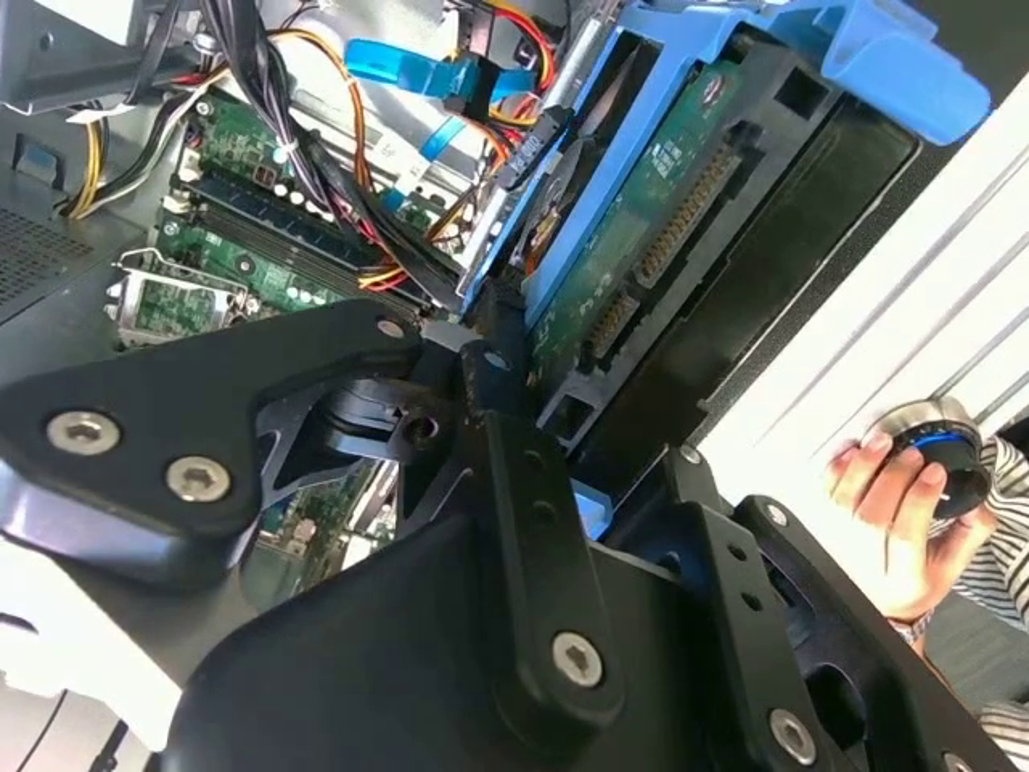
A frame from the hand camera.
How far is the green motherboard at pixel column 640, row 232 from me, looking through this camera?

4.4 inches

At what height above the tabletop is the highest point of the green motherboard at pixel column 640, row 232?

10.0 inches

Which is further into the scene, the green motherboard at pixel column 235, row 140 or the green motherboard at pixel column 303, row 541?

the green motherboard at pixel column 303, row 541

